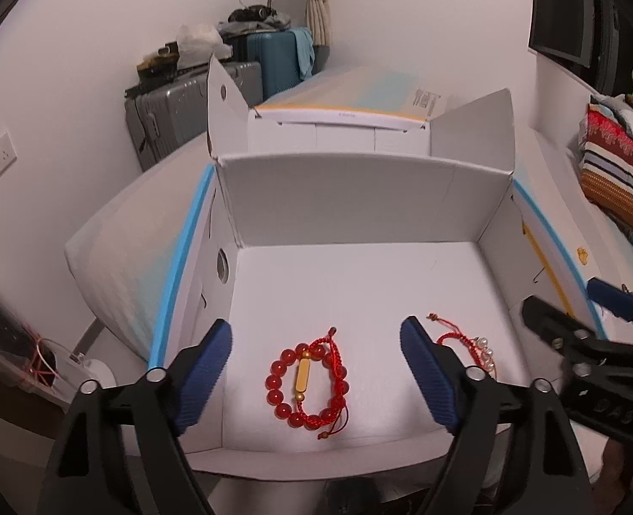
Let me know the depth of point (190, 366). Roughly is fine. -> 75 mm.
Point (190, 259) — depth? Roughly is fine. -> 158 mm.
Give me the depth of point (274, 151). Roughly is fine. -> 219 mm.
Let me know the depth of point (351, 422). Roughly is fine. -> 190 mm.
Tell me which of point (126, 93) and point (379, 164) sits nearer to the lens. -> Point (379, 164).
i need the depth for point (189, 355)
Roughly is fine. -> 80 mm.
